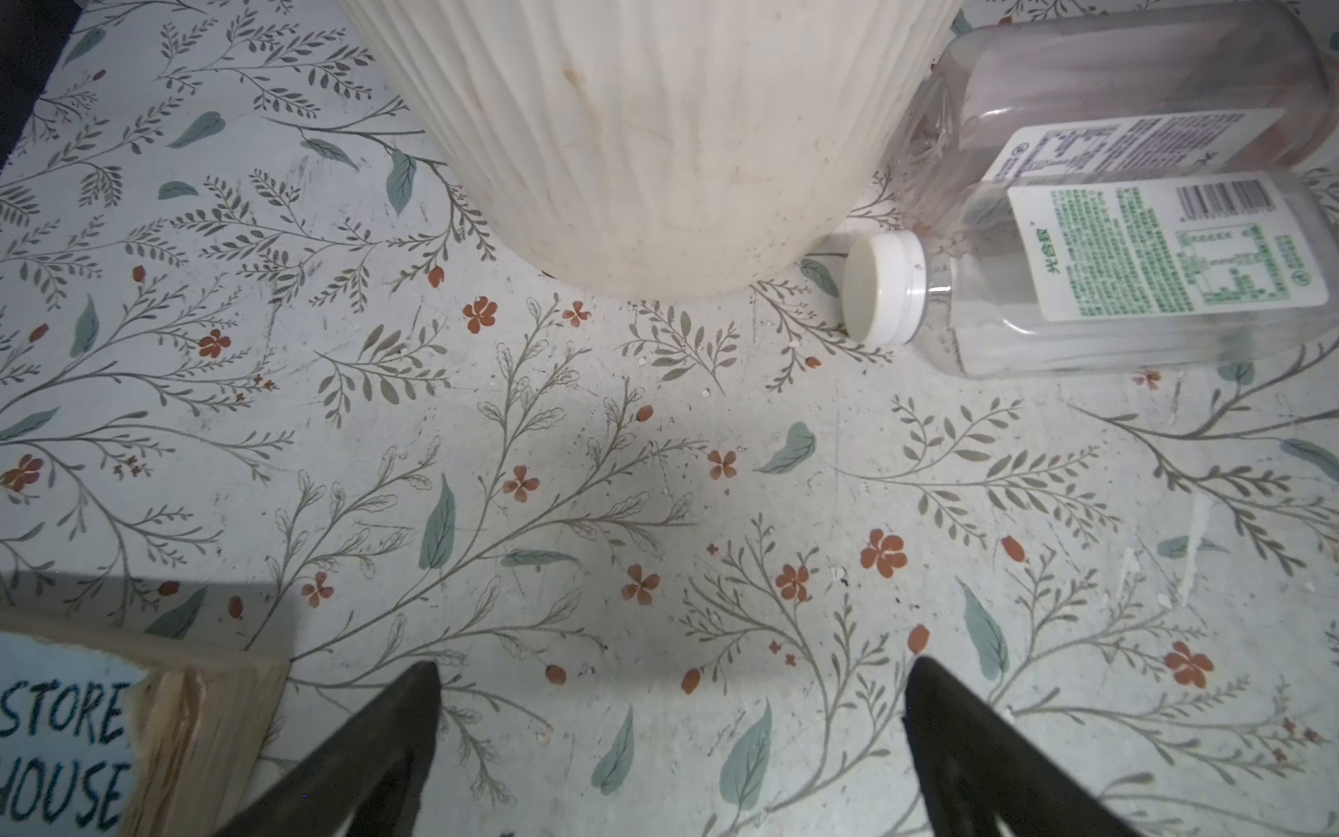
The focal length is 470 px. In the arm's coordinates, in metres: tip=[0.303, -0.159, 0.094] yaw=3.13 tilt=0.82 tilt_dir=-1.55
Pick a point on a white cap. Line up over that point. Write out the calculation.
White cap: at (886, 259)
Going straight down, the gripper lands at: (677, 645)
Offset right in the picture ≈ 0.076 m
Offset up in the picture ≈ 0.121 m
Picture right, in the arm's axes = (cos(yaw), sin(yaw)) = (cos(3.13), sin(3.13)) = (-1.000, 0.012)
Picture up, in the arm's axes = (-sin(yaw), cos(yaw)) = (-0.012, -1.000)
Move = offset right × picture right + offset up × picture up = 0.076 × (-1.000, 0.012) + 0.121 × (-0.012, -1.000) = (-0.077, -0.120) m
New position = tip + move = (0.303, -0.159) + (-0.077, -0.120) = (0.226, -0.279) m
Distance to move = √((-0.077)² + (-0.120)²) = 0.143 m
Lined up already (within 0.02 m)? 0.143 ≥ 0.02, so no
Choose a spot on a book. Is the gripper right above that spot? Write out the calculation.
Book: at (132, 716)
Going straight down, the gripper lands at: (677, 645)
Offset right in the picture ≈ -0.159 m
Offset up in the picture ≈ -0.016 m
Picture right, in the arm's axes = (cos(yaw), sin(yaw)) = (cos(3.13), sin(3.13)) = (-1.000, 0.012)
Picture up, in the arm's axes = (-sin(yaw), cos(yaw)) = (-0.012, -1.000)
Move = offset right × picture right + offset up × picture up = -0.159 × (-1.000, 0.012) + (-0.016) × (-0.012, -1.000) = (0.159, 0.014) m
New position = tip + move = (0.303, -0.159) + (0.159, 0.014) = (0.462, -0.145) m
Distance to move = √(0.159² + 0.014²) = 0.160 m
Lined up (within 0.02 m)? 0.160 ≥ 0.02, so no
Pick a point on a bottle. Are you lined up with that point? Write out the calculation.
Bottle: at (1137, 274)
Going straight down, the gripper lands at: (677, 645)
Offset right in the picture ≈ 0.161 m
Offset up in the picture ≈ 0.113 m
Picture right, in the arm's axes = (cos(yaw), sin(yaw)) = (cos(3.13), sin(3.13)) = (-1.000, 0.012)
Picture up, in the arm's axes = (-sin(yaw), cos(yaw)) = (-0.012, -1.000)
Move = offset right × picture right + offset up × picture up = 0.161 × (-1.000, 0.012) + 0.113 × (-0.012, -1.000) = (-0.162, -0.111) m
New position = tip + move = (0.303, -0.159) + (-0.162, -0.111) = (0.141, -0.270) m
Distance to move = √((-0.162)² + (-0.111)²) = 0.196 m
Lined up (within 0.02 m)? 0.196 ≥ 0.02, so no
